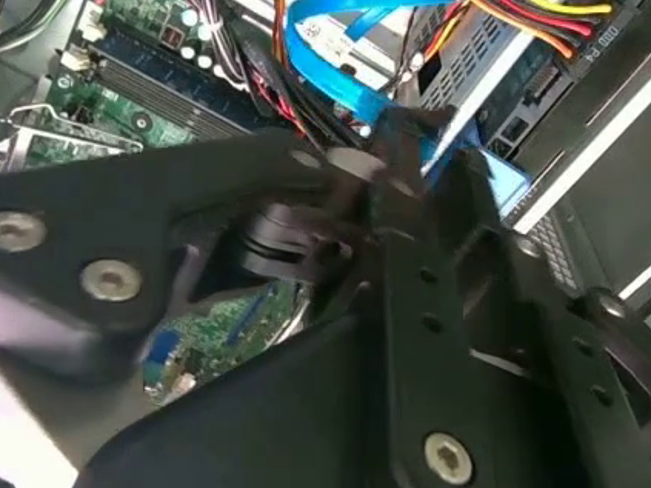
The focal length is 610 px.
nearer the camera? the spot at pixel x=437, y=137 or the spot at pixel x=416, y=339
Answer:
spot at pixel x=416, y=339
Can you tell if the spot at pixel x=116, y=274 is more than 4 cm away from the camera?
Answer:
yes
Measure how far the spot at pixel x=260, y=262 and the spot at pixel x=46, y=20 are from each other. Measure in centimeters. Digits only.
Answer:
26.8
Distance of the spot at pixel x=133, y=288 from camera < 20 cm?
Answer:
yes
